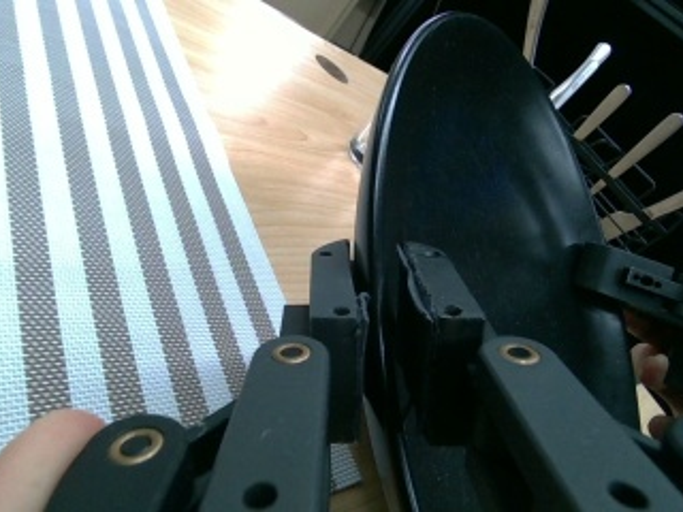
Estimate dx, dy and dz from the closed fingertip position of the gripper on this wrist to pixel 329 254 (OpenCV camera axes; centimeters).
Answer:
(-1.0, -0.8, -0.7)

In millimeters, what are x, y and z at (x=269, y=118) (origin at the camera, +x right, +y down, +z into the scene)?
(-56, -107, 358)

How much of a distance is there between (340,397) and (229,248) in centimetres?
16.7

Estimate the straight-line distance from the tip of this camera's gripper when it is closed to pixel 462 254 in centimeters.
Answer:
8.4

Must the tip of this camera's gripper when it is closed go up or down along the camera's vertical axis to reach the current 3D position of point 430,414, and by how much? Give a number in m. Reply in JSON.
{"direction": "down", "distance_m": 0.020}

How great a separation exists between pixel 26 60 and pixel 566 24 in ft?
4.696

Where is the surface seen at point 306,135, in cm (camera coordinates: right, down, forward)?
(-2.9, -9.9, 38.1)

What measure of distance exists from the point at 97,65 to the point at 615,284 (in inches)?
11.78

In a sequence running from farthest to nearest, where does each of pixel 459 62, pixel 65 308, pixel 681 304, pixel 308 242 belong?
pixel 308 242 > pixel 681 304 > pixel 459 62 > pixel 65 308

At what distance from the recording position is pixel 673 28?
3.609 ft

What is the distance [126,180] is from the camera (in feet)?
0.716

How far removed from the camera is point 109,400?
0.150 m

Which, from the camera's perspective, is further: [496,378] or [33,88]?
[33,88]

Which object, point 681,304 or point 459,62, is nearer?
point 459,62

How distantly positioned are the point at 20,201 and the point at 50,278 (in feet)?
0.119

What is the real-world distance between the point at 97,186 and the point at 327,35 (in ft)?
6.542

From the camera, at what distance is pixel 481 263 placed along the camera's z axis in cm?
19.5

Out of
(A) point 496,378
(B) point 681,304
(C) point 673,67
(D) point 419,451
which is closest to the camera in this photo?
(A) point 496,378

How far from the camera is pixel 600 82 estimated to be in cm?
126.1

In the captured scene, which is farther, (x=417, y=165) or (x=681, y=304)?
(x=681, y=304)

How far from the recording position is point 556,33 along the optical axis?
131.8cm

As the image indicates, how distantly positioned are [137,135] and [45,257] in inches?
3.93

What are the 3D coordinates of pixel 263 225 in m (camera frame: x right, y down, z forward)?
(-0.045, -0.018, 0.265)

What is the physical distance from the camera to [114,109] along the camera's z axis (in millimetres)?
244

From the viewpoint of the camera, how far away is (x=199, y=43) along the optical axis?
1.189 ft

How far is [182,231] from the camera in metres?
0.221

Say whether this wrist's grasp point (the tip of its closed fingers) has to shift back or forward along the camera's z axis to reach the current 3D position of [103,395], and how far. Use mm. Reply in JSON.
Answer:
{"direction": "forward", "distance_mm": 36}
